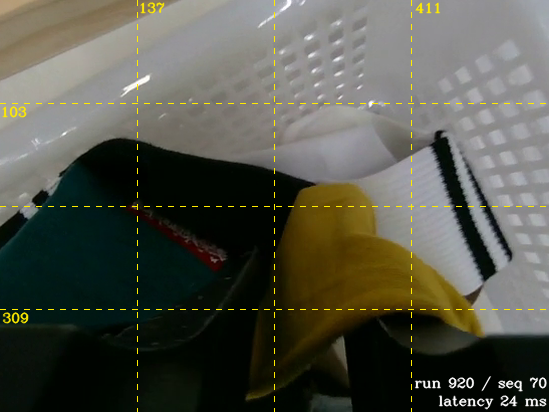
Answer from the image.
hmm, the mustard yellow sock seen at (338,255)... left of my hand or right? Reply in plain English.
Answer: From what I can see, right.
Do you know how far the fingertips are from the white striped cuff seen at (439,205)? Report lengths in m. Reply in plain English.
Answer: The gap is 0.062 meters.
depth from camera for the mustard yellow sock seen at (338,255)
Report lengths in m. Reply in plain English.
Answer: Maybe 0.112 meters.
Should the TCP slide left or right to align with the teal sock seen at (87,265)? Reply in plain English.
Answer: Left!
